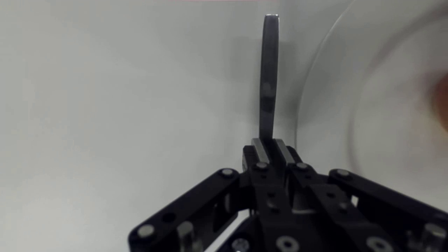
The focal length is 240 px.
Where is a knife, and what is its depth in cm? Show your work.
Location: (269, 70)
Edges: (266, 138), (271, 14)
Apparent size = √((271 − 266)² + (138 − 14)²) = 124 px
True size ≈ 8.4 cm
Depth = focal length × true size / apparent size = 240 × 8.4 / 124 = 16.3 cm
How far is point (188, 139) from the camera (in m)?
0.198
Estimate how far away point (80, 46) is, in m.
0.191
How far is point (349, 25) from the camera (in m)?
0.152
